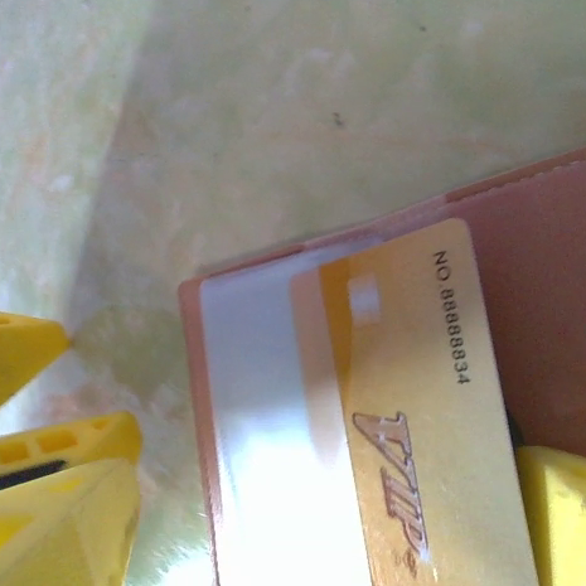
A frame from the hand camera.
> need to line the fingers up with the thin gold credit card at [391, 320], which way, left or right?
right
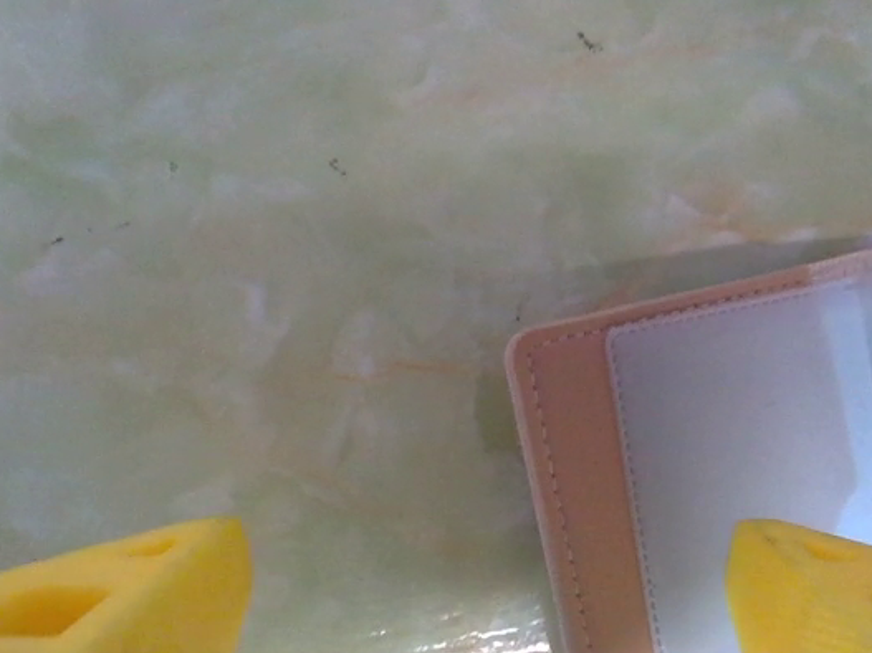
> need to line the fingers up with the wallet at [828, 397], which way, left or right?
right
